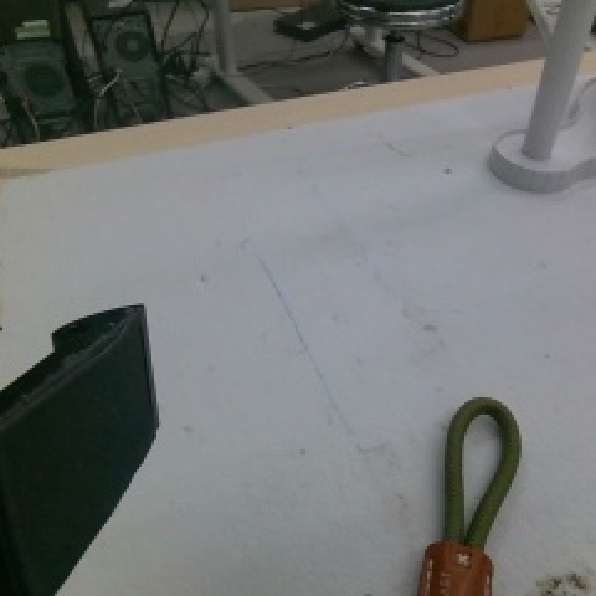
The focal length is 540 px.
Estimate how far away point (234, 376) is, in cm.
24.2
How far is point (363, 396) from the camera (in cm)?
23.8
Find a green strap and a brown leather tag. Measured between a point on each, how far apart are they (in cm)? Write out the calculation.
Green strap: at (483, 406), depth ~ 22.5 cm
Brown leather tag: at (458, 564), depth ~ 17.7 cm
Offset in the image plane ~ 4.7 cm
Depth offset = 22.5 - 17.7 = 4.8 cm
Total distance = sqrt(offset in the image plane**2 + depth offset**2) = sqrt(4.7**2 + 4.8**2) = 6.7 cm
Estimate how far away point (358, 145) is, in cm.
38.4
